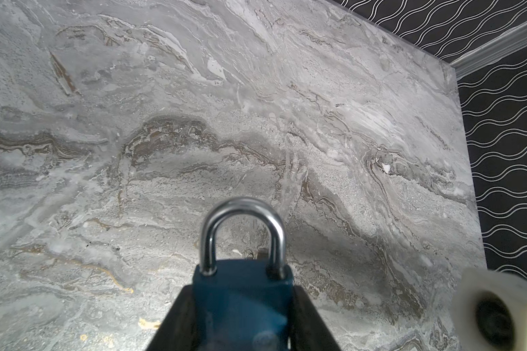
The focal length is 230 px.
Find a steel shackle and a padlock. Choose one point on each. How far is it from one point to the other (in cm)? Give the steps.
Steel shackle: pixel (237, 205), depth ≈ 8.2 cm
Padlock: pixel (242, 289), depth ≈ 8.1 cm
Difference in the image plane ≈ 2.8 cm
Depth difference = 8.2 − 8.1 = 0.1 cm
Total distance = √(difference in the image plane² + depth difference²) = √(2.8² + 0.1²) = 2.8 cm
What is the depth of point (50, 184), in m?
0.237
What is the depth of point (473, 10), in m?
0.506
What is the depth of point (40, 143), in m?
0.241
